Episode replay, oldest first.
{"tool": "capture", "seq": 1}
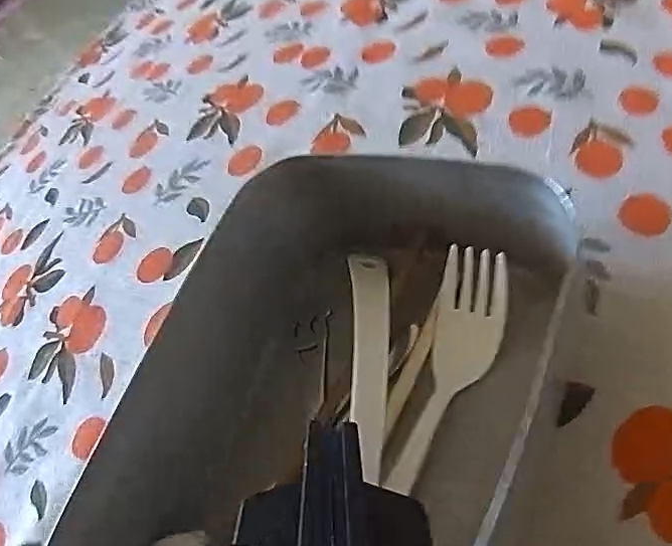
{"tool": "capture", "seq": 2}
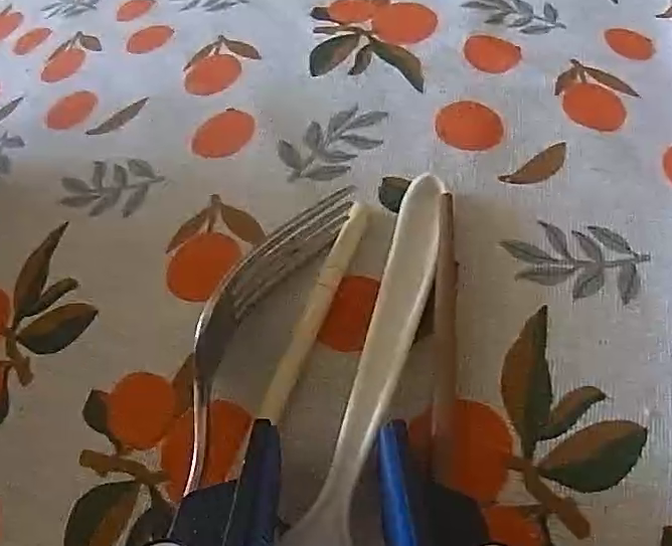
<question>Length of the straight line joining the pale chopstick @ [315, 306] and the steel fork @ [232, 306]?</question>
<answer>Roughly 21 millimetres.</answer>
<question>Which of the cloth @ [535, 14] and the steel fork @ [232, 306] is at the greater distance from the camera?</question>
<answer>The cloth.</answer>
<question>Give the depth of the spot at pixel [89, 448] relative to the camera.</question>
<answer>Roughly 138 millimetres.</answer>
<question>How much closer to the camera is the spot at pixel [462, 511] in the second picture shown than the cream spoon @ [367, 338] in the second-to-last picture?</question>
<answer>114 millimetres.</answer>
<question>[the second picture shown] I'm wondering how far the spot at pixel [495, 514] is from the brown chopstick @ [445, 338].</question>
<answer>Roughly 43 millimetres.</answer>
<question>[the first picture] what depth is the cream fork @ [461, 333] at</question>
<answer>Roughly 209 millimetres.</answer>
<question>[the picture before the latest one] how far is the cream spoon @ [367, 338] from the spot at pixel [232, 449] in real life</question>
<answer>Roughly 69 millimetres.</answer>
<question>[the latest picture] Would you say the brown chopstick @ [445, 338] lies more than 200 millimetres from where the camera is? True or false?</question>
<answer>False.</answer>
